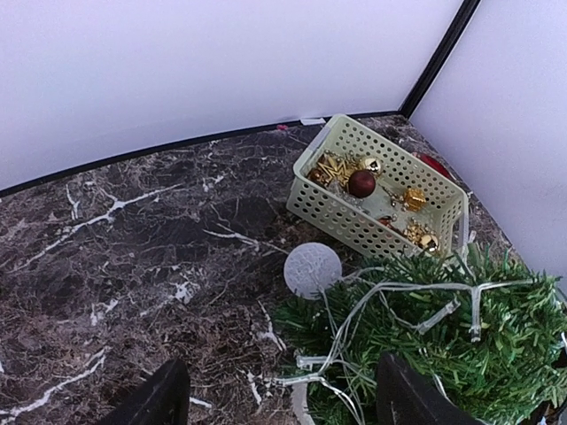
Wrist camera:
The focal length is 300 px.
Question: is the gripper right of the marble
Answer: Yes

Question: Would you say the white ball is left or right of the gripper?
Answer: Right

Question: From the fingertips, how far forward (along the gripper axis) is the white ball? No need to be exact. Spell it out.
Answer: One hundred forty-five millimetres

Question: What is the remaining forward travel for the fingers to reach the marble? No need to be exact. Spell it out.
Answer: Two hundred forty-two millimetres

